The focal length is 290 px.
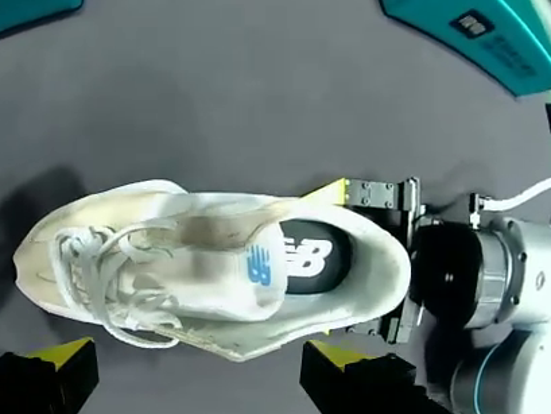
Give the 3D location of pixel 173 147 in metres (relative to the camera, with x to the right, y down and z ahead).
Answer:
(-0.085, -0.052, 0.228)

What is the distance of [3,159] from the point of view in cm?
18.1

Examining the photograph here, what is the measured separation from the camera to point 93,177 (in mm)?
210

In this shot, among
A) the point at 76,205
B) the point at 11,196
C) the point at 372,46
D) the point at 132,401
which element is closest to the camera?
the point at 76,205

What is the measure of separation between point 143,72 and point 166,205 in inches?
5.60

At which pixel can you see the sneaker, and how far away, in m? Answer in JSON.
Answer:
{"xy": [183, 275], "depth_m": 0.156}

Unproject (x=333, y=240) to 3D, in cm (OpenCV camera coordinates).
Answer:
(4.6, 2.5, 22.1)

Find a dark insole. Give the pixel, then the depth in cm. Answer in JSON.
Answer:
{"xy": [310, 258], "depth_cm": 21.6}

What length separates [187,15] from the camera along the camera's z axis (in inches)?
9.00

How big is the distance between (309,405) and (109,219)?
0.935 feet

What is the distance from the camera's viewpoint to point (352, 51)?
27.4 cm

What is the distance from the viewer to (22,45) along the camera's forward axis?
0.588 feet

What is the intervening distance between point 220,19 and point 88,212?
21.9 cm

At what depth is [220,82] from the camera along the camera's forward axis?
0.238 m

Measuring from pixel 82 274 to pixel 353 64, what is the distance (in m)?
0.313

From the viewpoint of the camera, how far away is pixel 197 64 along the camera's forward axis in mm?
232

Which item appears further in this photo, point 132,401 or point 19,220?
point 132,401

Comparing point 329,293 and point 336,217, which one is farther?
point 329,293

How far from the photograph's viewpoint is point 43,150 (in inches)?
7.68
